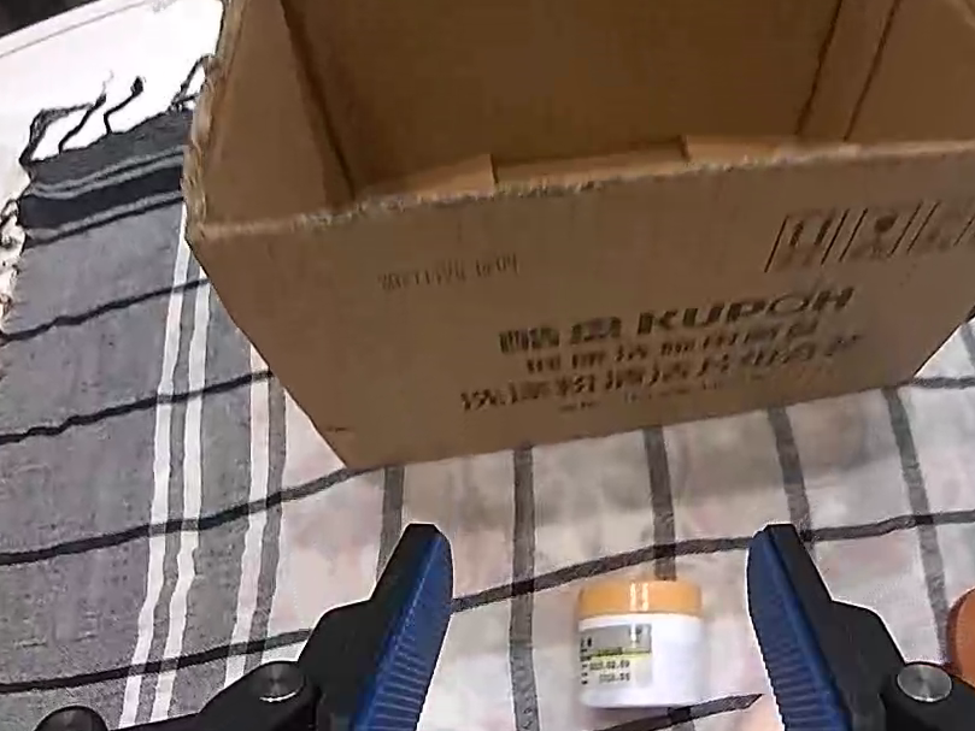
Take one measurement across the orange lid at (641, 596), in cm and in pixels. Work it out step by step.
Actual size ≈ 3.8 cm
Edges: (577, 598), (699, 595)
Apparent size = √((699 − 577)² + (598 − 595)²) = 122 px
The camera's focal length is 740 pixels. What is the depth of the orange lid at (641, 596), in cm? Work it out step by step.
Depth = focal length × actual size / apparent size = 740 × 3.8 / 122 = 23.0 cm
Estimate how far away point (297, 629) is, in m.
0.244
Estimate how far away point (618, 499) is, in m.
0.272
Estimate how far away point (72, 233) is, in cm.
33.2
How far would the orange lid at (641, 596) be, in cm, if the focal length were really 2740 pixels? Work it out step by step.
Depth = focal length × actual size / apparent size = 2740 × 3.8 / 122 = 85.3 cm
